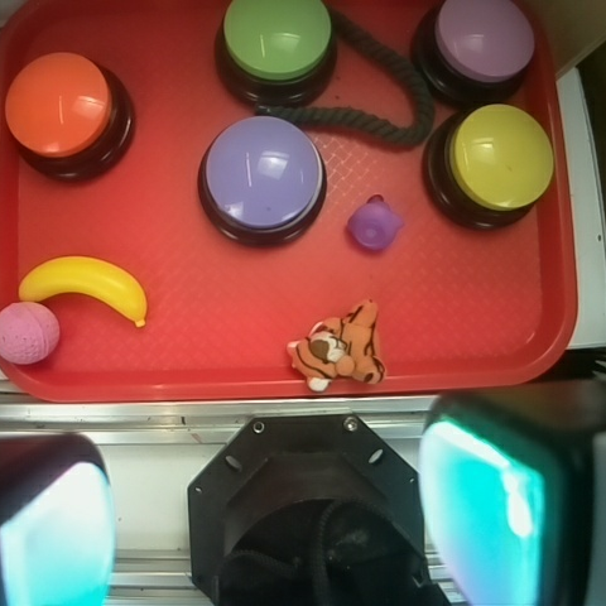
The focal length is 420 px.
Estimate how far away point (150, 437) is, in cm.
27.7
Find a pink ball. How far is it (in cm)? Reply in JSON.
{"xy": [24, 331], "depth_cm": 24.8}
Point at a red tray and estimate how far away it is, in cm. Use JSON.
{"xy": [178, 366], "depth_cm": 28.1}
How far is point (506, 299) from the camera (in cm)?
28.6
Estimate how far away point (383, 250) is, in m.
0.286
